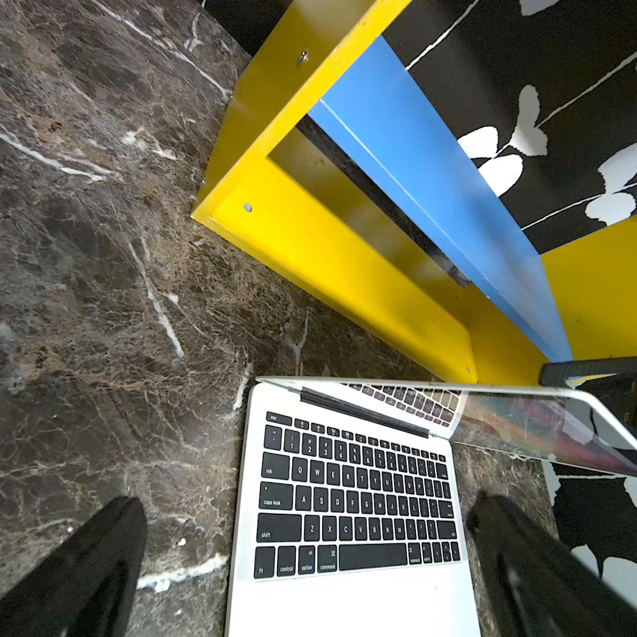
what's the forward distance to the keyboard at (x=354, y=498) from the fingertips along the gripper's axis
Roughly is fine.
15 cm.
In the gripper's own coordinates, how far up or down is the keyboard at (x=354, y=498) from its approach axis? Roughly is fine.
19 cm down.
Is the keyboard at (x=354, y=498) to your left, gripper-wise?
No.
